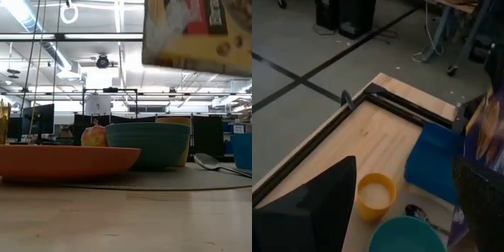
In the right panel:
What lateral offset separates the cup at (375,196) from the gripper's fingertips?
left 4 cm

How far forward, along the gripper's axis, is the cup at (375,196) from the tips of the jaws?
29 cm

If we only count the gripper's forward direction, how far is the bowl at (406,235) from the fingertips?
27 cm

